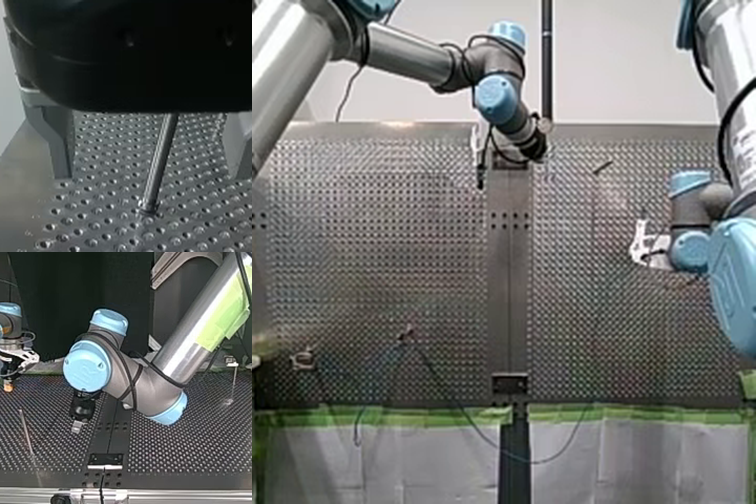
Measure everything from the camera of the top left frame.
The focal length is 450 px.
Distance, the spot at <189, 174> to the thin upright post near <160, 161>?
0.097 m

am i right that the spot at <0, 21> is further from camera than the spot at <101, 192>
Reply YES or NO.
YES

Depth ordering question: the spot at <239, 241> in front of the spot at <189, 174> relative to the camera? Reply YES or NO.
YES

